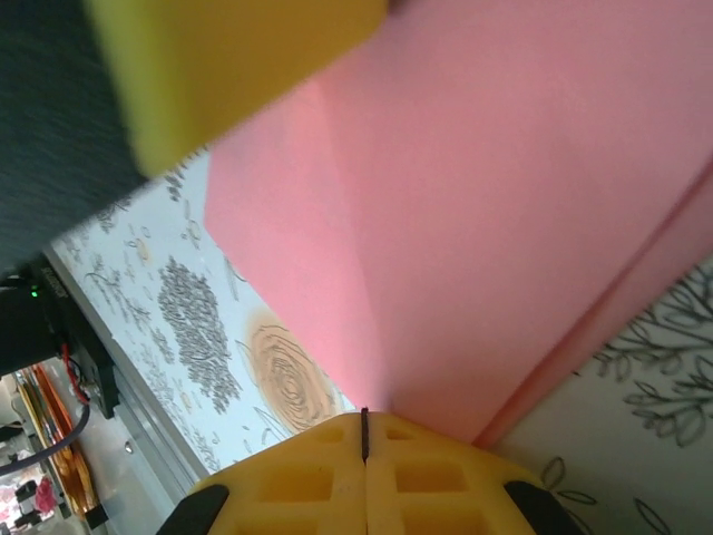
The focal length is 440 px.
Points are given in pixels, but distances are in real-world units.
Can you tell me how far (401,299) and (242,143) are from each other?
0.055 metres

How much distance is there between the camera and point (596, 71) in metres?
0.049

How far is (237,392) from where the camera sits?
0.153 metres

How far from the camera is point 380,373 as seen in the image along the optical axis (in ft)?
0.306

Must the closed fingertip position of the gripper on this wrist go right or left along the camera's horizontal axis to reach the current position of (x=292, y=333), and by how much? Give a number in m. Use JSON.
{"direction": "left", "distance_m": 0.019}

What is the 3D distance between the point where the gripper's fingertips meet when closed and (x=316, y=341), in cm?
2.5

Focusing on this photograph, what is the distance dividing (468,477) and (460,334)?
0.022m

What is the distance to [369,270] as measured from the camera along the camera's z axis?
0.086 metres

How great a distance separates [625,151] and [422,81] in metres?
0.030

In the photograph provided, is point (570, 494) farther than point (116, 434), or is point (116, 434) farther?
point (116, 434)

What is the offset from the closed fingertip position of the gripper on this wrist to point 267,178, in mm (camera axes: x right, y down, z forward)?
(-22, -56, 7)

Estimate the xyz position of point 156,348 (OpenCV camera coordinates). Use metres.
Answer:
(-0.098, 0.039, 0.209)

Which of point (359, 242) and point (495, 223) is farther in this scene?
point (359, 242)

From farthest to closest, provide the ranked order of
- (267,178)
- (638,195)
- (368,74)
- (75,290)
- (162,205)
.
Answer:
1. (75,290)
2. (162,205)
3. (267,178)
4. (368,74)
5. (638,195)

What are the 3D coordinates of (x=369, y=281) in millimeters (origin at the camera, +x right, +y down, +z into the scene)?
(2, 3, 87)

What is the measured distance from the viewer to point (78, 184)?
0.127 ft

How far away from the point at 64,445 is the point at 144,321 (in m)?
0.238

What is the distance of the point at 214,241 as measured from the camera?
129 millimetres

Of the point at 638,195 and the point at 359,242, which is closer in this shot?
the point at 638,195

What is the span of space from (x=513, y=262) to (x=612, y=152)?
20mm

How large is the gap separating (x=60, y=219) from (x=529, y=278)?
0.187ft

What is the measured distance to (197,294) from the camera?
15.1 cm

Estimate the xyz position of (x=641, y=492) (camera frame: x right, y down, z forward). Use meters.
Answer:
(0.039, 0.031, 0.060)

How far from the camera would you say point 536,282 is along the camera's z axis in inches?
2.43

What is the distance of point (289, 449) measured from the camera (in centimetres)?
7.3

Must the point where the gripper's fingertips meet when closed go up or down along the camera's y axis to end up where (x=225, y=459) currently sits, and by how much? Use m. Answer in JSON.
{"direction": "down", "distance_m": 0.047}

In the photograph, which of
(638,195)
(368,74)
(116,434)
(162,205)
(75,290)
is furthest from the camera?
(116,434)
